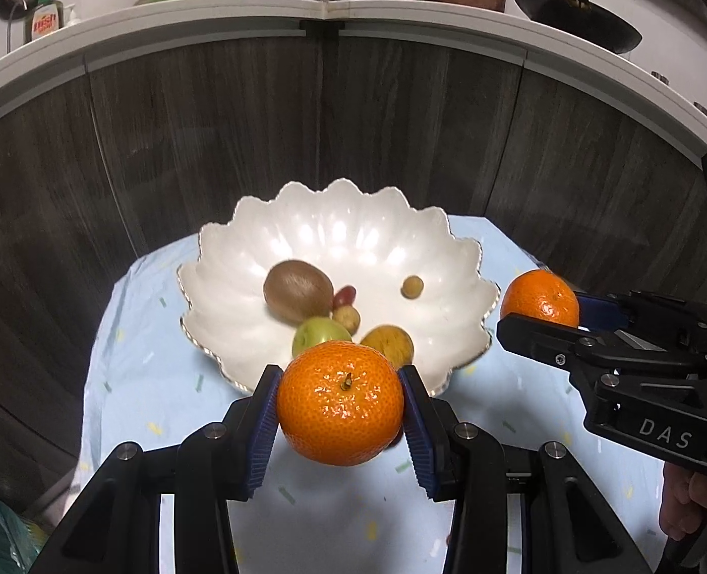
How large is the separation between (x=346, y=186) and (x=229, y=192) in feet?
0.87

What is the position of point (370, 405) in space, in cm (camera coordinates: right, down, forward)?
(0.6, 3.6, 9.0)

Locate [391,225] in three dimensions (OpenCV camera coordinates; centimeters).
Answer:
(4.5, -7.3, 36.0)

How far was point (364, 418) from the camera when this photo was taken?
0.289ft

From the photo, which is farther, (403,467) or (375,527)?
(403,467)

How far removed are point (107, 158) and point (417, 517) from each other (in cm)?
52.2

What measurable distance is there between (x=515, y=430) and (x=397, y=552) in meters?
0.14

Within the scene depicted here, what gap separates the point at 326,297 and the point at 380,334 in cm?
6.2

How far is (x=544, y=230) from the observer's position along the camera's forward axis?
439mm

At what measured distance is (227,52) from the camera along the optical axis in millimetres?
350

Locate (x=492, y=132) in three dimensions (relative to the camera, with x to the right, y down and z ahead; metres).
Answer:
(0.220, -0.243, 0.408)

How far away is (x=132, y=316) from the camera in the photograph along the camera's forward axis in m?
0.27

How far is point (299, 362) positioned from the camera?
0.339ft

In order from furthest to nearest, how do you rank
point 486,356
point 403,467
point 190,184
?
point 190,184 > point 486,356 > point 403,467

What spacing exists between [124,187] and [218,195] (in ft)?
0.59

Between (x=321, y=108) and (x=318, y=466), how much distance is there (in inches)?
25.02

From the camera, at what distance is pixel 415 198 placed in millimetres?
572

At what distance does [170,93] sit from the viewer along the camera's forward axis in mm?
319

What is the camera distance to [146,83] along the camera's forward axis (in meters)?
0.28

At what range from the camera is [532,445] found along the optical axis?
0.21 m

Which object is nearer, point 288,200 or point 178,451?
point 178,451

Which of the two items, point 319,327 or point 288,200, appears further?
point 288,200

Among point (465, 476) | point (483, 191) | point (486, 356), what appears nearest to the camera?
point (465, 476)
